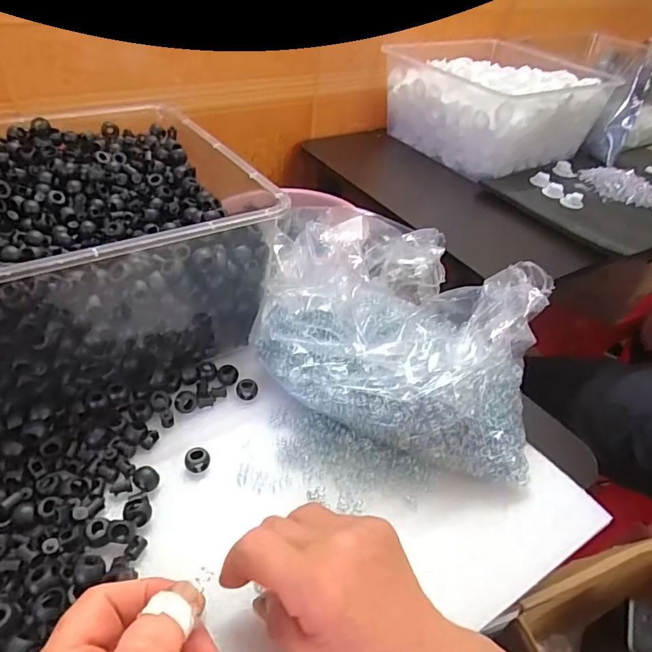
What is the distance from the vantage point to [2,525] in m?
0.32

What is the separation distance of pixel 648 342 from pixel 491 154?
0.41 metres

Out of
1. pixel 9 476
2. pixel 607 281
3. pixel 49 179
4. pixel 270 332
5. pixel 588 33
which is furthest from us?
pixel 588 33

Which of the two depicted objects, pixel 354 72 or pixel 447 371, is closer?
pixel 447 371

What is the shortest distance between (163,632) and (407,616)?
11.7 centimetres

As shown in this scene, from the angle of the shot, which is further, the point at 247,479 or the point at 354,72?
the point at 354,72

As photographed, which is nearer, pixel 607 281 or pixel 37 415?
pixel 37 415

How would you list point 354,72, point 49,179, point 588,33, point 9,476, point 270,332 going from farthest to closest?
point 588,33 > point 354,72 > point 49,179 > point 270,332 > point 9,476

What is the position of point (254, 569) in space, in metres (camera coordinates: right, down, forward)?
(-0.035, 0.120, 0.249)

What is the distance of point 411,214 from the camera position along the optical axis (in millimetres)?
761

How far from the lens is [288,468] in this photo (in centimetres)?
37.3

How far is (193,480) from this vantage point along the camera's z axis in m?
0.36

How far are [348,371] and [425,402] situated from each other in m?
0.06

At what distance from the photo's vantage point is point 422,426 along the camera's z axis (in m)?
0.36

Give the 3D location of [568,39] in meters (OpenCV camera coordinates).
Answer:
(0.523, -0.618, 1.092)

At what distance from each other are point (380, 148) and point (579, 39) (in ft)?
1.84

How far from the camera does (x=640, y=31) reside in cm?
121.9

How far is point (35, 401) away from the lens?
1.218 feet

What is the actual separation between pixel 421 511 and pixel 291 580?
14.9 centimetres

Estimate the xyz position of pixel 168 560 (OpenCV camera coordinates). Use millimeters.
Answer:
(-100, 149, 322)

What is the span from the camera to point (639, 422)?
664 mm

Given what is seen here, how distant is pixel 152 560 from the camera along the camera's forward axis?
0.32m

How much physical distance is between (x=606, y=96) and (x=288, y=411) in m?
0.75
